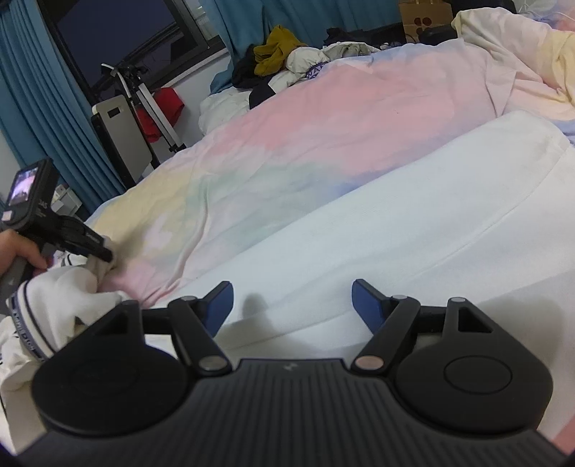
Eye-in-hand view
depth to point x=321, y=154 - 11 inches
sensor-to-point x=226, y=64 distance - 50 inches
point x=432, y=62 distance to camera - 13 inches
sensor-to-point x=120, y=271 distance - 11 inches
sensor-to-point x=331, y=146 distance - 11 inches
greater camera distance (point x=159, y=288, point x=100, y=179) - point x=100, y=179
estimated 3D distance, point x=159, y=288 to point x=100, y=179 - 70 inches
